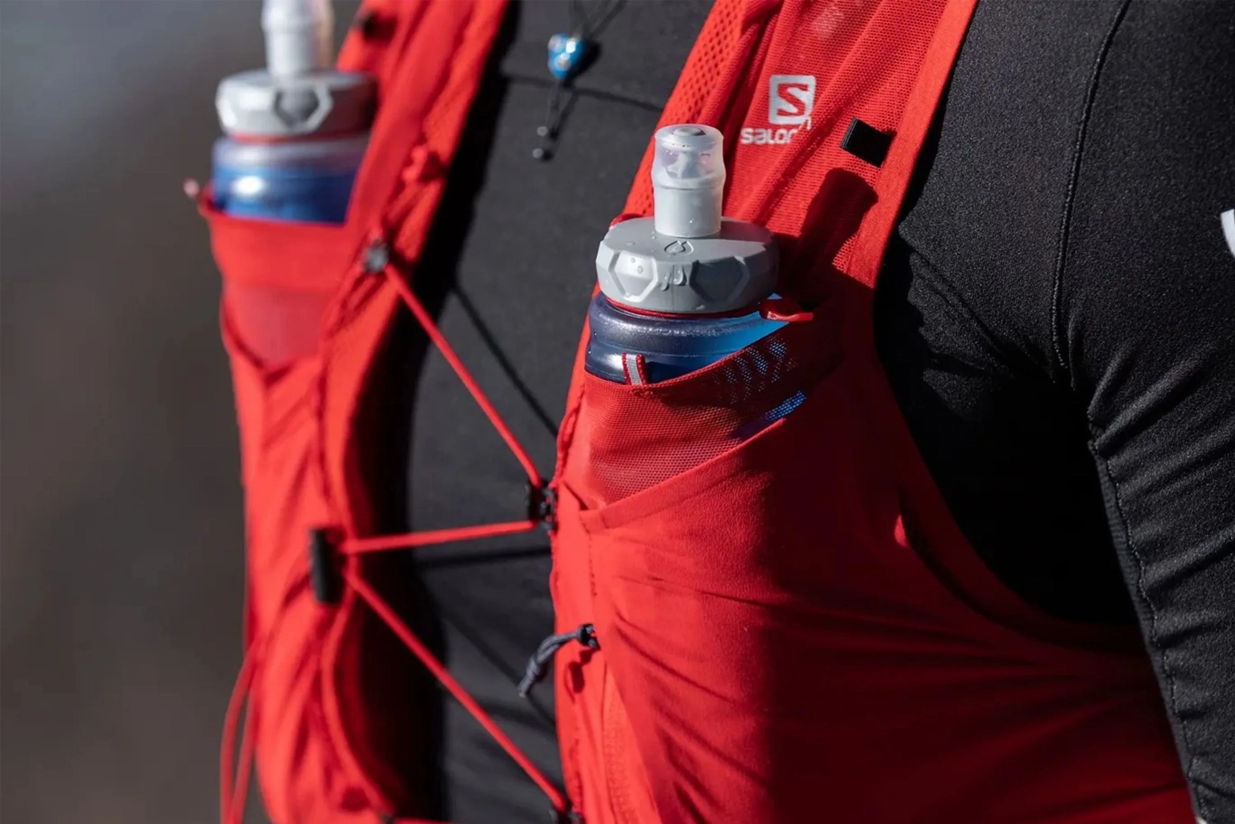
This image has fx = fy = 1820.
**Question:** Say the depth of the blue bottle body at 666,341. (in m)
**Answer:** 0.507 meters

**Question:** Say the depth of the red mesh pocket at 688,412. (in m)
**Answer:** 0.512 meters

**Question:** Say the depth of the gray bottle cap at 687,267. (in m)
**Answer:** 0.503 meters

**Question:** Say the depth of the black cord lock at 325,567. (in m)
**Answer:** 0.681 meters

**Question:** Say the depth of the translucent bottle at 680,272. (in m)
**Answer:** 0.503 meters

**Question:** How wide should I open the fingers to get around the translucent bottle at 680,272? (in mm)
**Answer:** 72 millimeters

